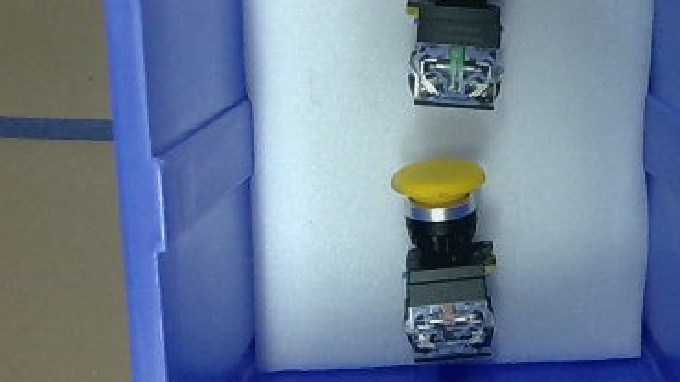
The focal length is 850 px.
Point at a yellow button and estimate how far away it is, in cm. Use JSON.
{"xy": [432, 182], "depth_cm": 34.7}
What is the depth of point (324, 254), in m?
0.373
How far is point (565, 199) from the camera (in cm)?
37.1
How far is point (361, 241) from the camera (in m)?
0.373
